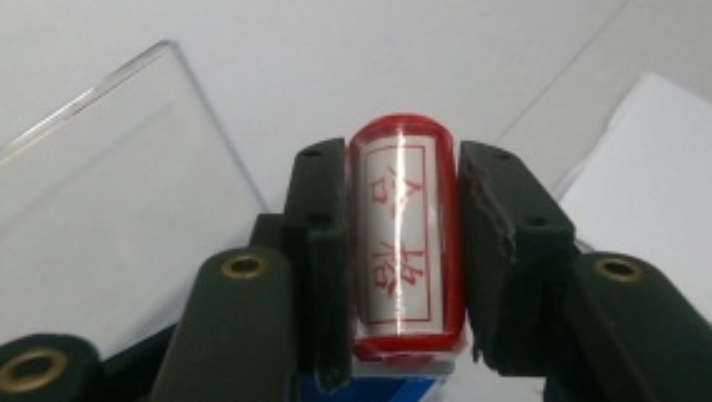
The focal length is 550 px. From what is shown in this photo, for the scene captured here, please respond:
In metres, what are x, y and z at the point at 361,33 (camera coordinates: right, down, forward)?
(0.003, -0.088, 0.294)

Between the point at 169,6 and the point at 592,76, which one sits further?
the point at 169,6

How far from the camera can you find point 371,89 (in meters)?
0.275

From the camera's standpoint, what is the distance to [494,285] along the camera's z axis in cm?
8.8

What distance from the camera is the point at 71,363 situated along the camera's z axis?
0.203 ft

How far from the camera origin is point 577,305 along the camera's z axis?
0.244ft

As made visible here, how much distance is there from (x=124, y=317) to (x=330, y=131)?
12.2 cm

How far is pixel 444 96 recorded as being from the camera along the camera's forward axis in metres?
0.272

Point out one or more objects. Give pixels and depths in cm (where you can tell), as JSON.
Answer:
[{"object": "red stamp", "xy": [406, 232], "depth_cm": 10.3}, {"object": "clear acrylic sheet", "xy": [21, 277]}]

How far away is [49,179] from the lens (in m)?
0.247

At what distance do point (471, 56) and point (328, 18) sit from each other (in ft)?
0.260

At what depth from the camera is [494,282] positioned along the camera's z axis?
88 mm

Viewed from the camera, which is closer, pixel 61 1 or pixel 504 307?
pixel 504 307

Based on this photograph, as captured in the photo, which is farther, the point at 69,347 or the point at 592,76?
the point at 592,76

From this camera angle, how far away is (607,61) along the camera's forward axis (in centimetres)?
28.4

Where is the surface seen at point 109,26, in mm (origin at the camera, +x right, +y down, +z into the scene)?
(-130, -92, 297)

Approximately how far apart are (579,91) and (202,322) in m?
0.254
